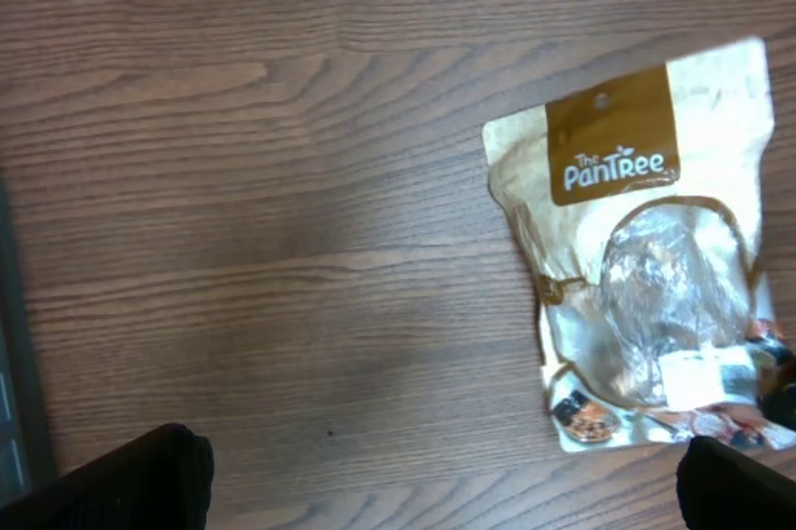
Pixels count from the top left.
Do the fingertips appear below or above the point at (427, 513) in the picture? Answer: above
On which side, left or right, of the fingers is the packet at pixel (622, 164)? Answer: right
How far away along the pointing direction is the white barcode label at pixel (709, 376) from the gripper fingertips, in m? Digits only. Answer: 0.161
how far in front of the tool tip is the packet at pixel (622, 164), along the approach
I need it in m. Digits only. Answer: 0.204
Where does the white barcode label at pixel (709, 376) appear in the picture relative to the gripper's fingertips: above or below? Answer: above
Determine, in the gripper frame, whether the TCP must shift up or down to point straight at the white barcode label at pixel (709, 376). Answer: down
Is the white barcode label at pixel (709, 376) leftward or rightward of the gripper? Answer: right
